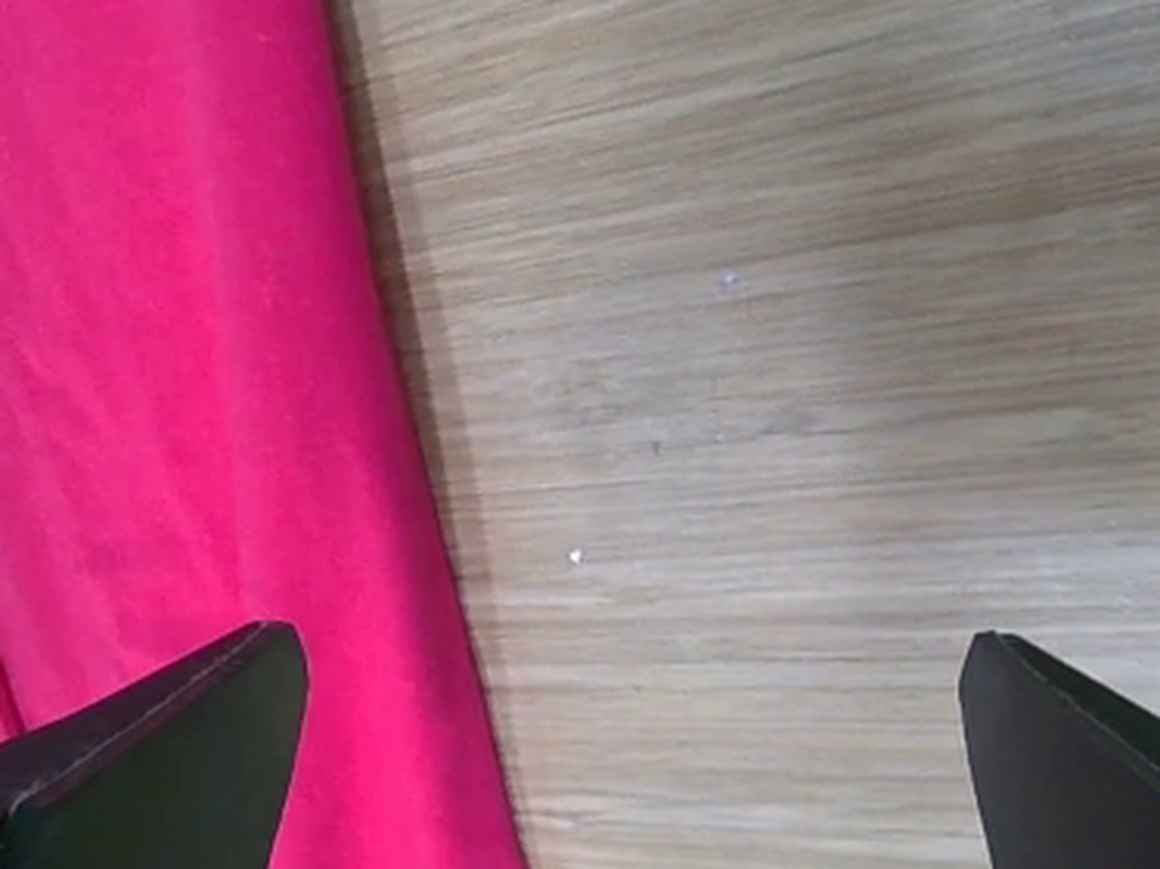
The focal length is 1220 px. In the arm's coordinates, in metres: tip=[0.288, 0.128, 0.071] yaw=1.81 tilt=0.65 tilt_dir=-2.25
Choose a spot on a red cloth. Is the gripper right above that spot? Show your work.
Red cloth: at (26, 386)
Spot straight below the gripper: (780, 502)
Error right in the image: about -0.164 m
Error up in the image: about 0.002 m
Image right, in the arm's axes = (cos(yaw), sin(yaw)) = (cos(1.81), sin(1.81)) = (-0.237, 0.972)
Image up, in the arm's axes = (-sin(yaw), cos(yaw)) = (-0.972, -0.237)
Move = error right * image right + error up * image up = -0.164 * (-0.237, 0.972) + 0.002 * (-0.972, -0.237) = (0.037, -0.160) m
Goal = tip + move = (0.288, 0.128) + (0.037, -0.160) = (0.325, -0.032) m
Distance to move = sqrt(0.037^2 + (-0.160)^2) = 0.164 m
Lined up (within 0.02 m)? 0.164 >= 0.02, so no
